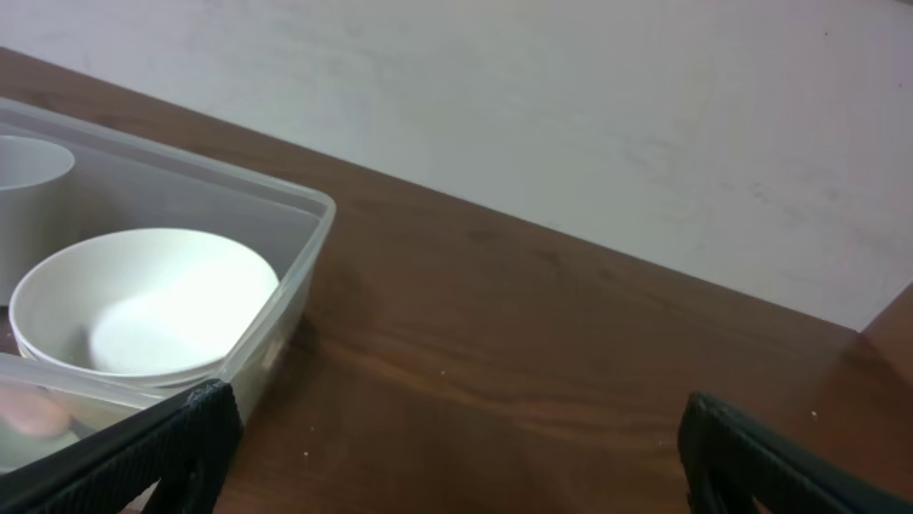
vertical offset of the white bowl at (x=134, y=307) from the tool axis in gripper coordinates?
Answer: down 63 mm
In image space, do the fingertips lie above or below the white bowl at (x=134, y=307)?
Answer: below
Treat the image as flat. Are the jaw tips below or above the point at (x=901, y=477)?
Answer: above
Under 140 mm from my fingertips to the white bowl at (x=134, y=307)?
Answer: no
